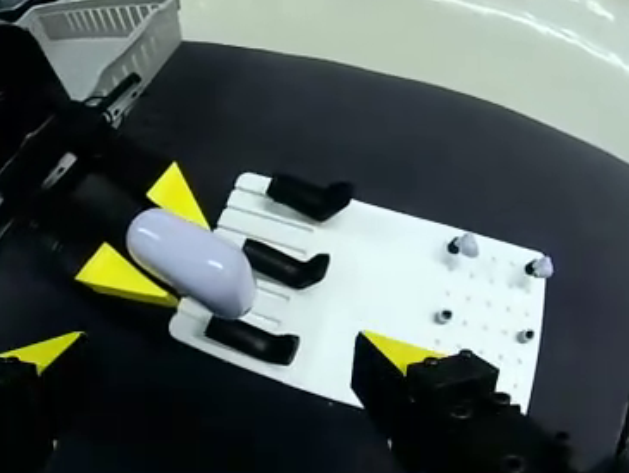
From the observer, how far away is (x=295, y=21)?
5.647ft

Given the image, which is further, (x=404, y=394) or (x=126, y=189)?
(x=126, y=189)

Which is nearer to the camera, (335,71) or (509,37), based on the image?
(335,71)

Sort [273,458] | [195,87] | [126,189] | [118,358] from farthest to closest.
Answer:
1. [195,87]
2. [118,358]
3. [273,458]
4. [126,189]

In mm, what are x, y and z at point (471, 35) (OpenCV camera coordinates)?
(940, -1070, 1686)

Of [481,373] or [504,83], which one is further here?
[504,83]

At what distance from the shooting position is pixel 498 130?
0.361 metres

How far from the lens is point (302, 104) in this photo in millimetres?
369

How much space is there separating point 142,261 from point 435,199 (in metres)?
0.268

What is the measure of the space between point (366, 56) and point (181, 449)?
5.650 feet

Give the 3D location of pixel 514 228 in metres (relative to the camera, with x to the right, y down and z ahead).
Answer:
(0.191, -0.004, 0.309)

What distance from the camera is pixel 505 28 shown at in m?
1.748

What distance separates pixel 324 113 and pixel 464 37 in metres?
1.820

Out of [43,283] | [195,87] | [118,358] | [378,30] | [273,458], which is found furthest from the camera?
[378,30]

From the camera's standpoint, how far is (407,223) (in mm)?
303

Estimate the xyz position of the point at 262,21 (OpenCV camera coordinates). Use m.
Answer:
(-0.233, -1.166, 1.731)

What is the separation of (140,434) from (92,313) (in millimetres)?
113

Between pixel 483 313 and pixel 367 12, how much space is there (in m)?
1.978

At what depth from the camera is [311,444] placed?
232 mm

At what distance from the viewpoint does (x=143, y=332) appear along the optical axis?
26.2cm

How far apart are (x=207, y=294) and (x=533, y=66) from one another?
2166mm

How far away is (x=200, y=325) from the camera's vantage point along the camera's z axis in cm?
26.4

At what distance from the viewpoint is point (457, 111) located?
1.213 feet
